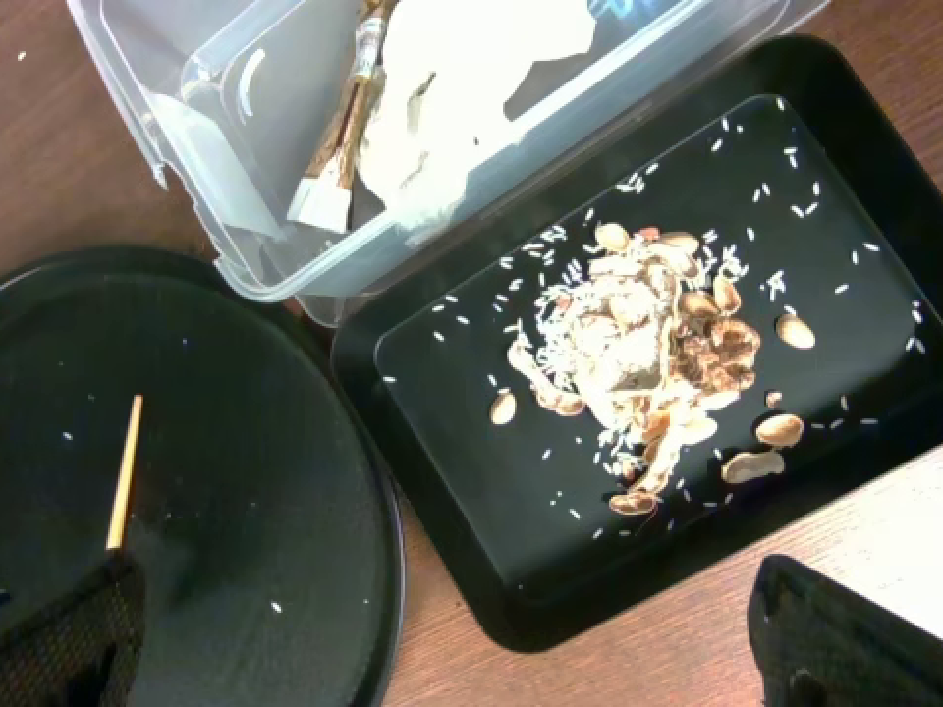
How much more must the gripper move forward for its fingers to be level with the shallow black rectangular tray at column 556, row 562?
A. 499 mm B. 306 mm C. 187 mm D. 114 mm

C

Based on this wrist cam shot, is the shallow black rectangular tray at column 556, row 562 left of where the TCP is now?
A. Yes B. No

B

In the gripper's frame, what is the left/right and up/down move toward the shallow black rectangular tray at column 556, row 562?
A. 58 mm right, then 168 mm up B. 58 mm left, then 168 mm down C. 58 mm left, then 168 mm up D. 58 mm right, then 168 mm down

D

